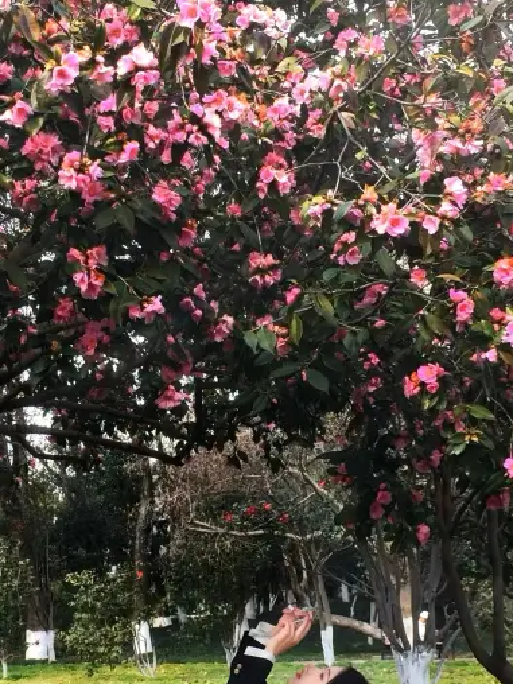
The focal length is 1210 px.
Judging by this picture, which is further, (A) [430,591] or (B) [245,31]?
(A) [430,591]

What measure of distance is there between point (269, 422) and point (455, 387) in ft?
6.45

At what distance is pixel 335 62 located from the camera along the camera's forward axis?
5.76 meters

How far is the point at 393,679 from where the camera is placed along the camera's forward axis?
20.8m

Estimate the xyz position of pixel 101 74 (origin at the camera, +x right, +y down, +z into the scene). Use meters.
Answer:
(-0.56, -0.96, 4.38)

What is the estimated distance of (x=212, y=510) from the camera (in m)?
18.7

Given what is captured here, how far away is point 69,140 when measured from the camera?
4.73 m

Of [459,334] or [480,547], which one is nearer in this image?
[459,334]

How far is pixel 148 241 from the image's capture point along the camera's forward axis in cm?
491

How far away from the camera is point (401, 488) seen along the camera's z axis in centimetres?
657

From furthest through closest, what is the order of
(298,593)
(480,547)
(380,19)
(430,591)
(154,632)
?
(154,632) → (298,593) → (430,591) → (480,547) → (380,19)

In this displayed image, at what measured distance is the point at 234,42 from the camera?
5170mm

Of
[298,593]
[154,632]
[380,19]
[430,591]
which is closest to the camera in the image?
[380,19]

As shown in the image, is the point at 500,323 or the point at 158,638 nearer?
the point at 500,323

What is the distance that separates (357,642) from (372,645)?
3.64 ft

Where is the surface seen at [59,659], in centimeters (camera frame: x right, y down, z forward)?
(-415, 669, 2506)

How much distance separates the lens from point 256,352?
531 centimetres

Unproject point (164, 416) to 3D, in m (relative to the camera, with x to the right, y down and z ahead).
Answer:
(-0.55, 0.45, 7.18)

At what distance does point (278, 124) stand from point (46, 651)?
20943mm

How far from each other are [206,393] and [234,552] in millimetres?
12775

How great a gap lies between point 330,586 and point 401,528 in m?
24.7

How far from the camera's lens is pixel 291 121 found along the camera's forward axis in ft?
17.8

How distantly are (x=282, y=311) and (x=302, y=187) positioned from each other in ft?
2.45
